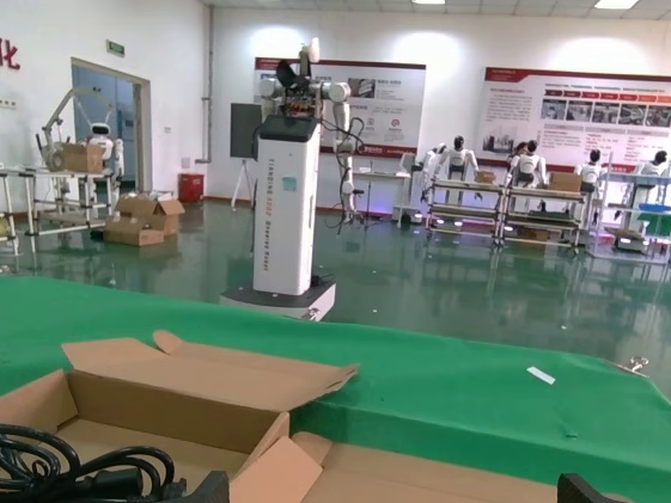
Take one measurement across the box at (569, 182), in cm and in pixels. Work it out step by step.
True size ≈ 35.0 cm
Endpoints: (550, 181), (580, 183)
Apparent size = √((580 - 550)² + (183 - 181)²) = 30 px
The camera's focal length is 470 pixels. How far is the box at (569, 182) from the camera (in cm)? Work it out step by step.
Distance = focal length · true size / apparent size = 470 · 35.0 / 30 = 548.3 cm
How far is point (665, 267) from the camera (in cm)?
533.0
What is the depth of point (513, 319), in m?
3.387
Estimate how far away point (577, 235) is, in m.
5.787
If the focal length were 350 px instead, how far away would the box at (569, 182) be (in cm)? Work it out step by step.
Distance = focal length · true size / apparent size = 350 · 35.0 / 30 = 408.3 cm
